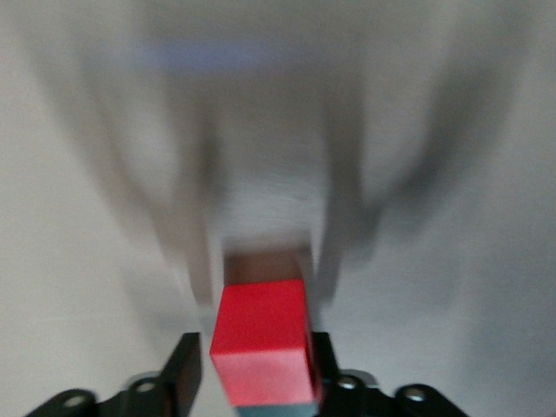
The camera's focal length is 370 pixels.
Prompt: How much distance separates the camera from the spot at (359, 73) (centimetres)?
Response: 11.3

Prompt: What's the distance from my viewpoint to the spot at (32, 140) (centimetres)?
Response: 12.6

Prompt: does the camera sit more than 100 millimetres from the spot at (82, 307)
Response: Yes

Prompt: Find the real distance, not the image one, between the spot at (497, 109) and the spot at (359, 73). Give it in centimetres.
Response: 4.7

